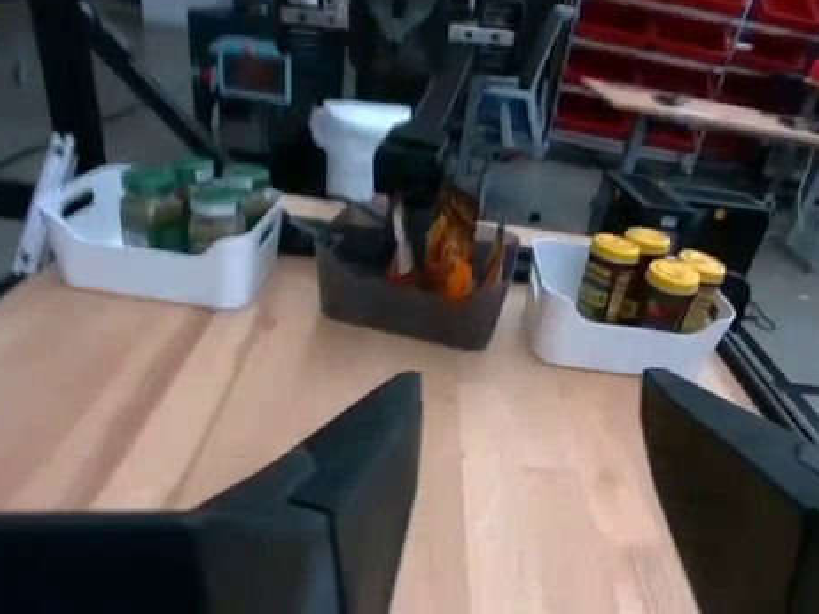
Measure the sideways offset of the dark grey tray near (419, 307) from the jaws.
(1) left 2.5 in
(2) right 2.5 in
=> 1
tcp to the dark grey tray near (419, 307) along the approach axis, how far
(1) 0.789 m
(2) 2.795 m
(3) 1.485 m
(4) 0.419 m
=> 4
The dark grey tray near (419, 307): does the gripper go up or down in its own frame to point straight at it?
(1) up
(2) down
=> 2
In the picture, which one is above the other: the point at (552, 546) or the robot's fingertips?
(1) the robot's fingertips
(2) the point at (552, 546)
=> 1
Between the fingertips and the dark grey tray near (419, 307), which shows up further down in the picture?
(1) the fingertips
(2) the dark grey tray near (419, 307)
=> 1
